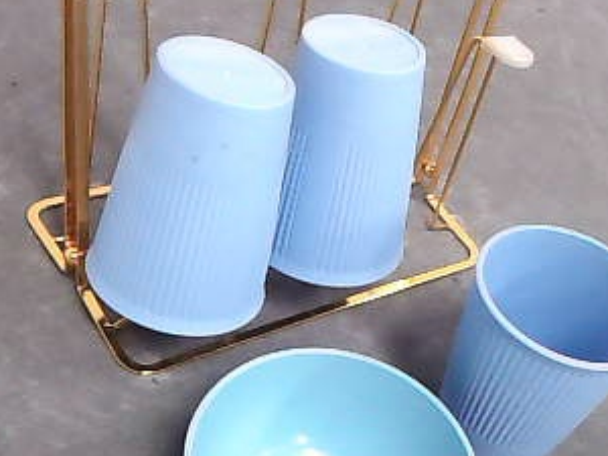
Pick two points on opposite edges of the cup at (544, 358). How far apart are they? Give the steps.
Real span ≈ 7.5 cm
Endpoints: (474, 285), (593, 409)
Apparent span = √((593 - 474)² + (409 - 285)²) = 172 px
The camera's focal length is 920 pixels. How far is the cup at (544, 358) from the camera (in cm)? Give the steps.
Depth = focal length · real span / apparent span = 920 · 7.5 / 172 = 40.1 cm
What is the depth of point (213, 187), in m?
0.365
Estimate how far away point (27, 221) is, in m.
0.485
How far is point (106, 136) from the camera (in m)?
0.545
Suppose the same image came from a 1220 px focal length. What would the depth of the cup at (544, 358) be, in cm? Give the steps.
Depth = focal length · real span / apparent span = 1220 · 7.5 / 172 = 53.2 cm
